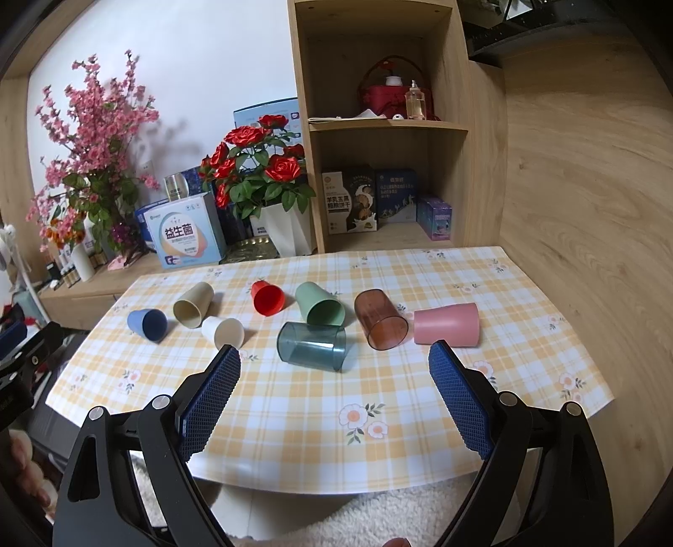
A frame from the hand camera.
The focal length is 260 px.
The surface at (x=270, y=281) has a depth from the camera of 64 centimeters.
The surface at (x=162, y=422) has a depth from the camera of 6 centimeters.
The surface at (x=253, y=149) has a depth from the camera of 54 centimeters.
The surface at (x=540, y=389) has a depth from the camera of 28 centimeters.
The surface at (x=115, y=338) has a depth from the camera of 48 centimeters.
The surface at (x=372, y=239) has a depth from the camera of 85 centimeters.
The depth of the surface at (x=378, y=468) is 25 centimeters.
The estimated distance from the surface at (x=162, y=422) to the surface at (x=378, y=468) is 28 centimeters.
